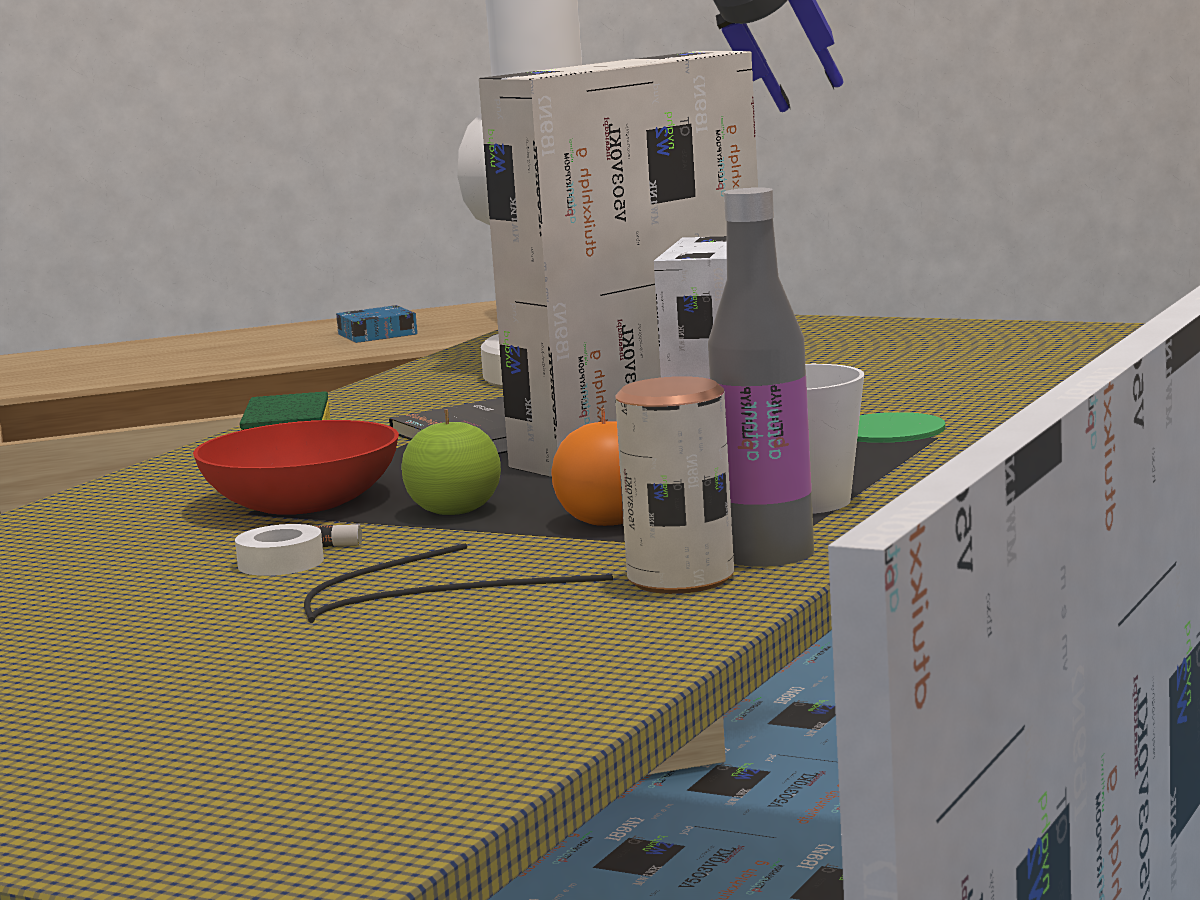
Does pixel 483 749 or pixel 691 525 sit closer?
pixel 483 749

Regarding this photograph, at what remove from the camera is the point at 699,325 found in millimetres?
1600

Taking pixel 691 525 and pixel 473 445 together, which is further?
pixel 473 445

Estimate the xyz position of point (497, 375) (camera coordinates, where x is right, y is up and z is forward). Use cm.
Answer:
(-9.0, 6.6, 202.1)

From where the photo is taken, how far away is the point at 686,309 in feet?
5.25

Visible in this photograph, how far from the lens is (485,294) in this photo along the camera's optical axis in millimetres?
4645

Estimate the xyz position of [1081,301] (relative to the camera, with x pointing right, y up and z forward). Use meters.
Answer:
(1.050, 0.324, 5.000)

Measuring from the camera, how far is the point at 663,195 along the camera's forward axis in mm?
1712

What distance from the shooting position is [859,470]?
1.65 meters

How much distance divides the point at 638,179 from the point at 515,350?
15.6 cm

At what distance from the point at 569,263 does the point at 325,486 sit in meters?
0.24

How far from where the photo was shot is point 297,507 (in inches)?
63.63

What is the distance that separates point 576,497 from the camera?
1.52m

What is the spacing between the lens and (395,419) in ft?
6.12

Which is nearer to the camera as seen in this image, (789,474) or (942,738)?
(942,738)

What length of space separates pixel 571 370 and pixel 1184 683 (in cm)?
64.3

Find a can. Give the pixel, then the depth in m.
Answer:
(675,484), 1.366 m

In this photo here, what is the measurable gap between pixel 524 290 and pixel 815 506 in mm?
283
